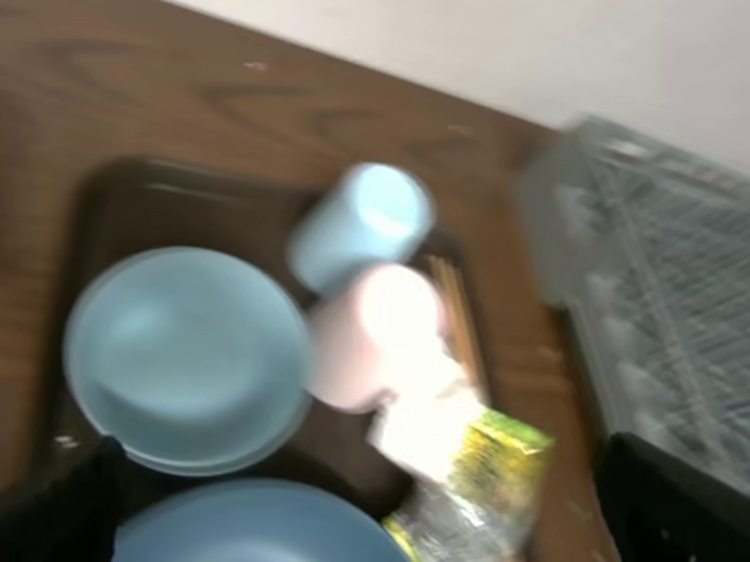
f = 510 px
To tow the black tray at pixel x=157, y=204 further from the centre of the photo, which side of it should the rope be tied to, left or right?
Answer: left
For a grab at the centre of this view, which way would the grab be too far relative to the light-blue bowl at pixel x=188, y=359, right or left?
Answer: right
